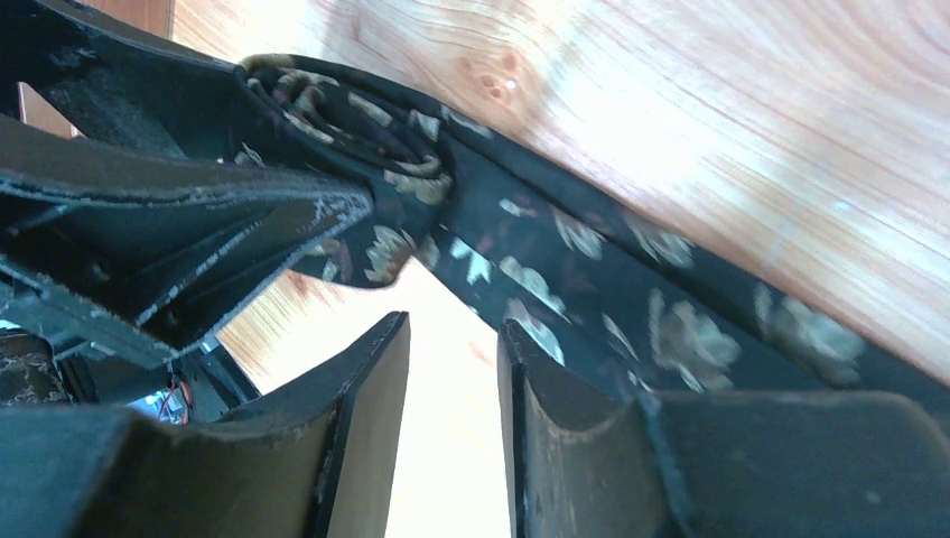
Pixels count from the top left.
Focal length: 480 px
[request] Left or right: where is the fabric at (644, 313) relative to the jaws? Use a full sentence.
[reply] The lateral correction needed for the fabric at (644, 313) is to the right.
[request] What's the camera's distance to the fabric at (644, 313) in m? Round it. Use a full sentence.
[reply] Relative to the camera, the fabric at (644, 313) sits at a depth of 0.15 meters.
